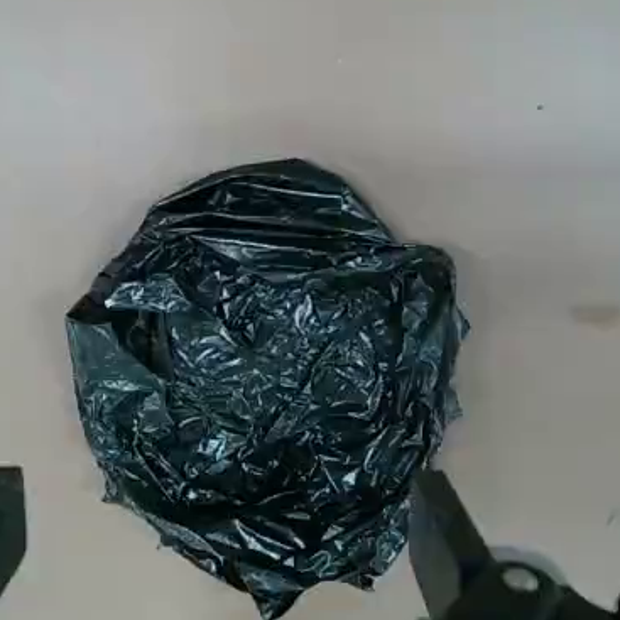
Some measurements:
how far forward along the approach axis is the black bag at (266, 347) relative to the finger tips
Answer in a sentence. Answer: Along the tool axis, the black bag at (266, 347) sits beyond the tool tip by 0.409 m.
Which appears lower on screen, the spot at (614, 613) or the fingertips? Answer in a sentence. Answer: The spot at (614, 613) is lower in the picture.
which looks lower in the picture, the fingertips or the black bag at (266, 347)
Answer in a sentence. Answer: The fingertips are lower in the picture.
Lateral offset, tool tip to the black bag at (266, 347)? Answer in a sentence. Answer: To line the gripper up with the black bag at (266, 347), it needs to move 0.010 m to the right.
